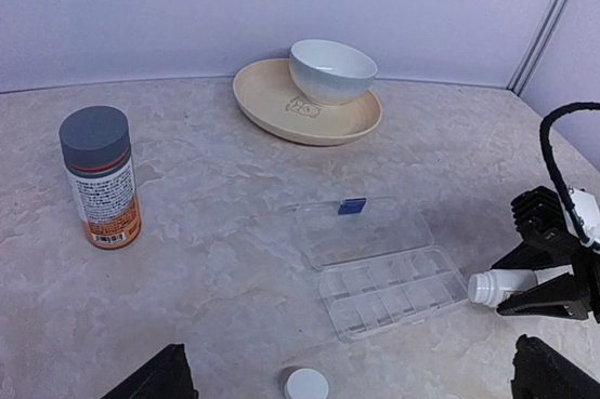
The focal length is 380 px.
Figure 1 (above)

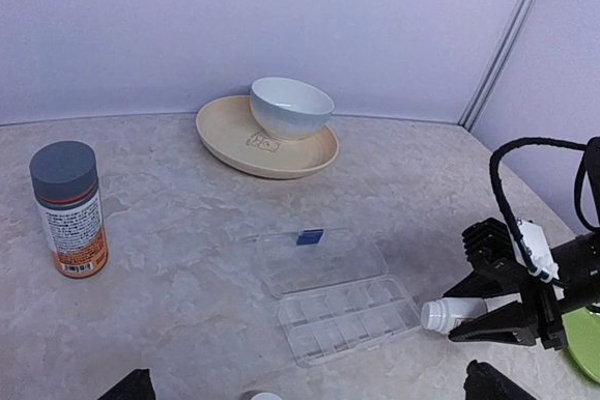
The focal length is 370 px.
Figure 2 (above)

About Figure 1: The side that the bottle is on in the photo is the left.
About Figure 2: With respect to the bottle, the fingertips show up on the right side of the frame.
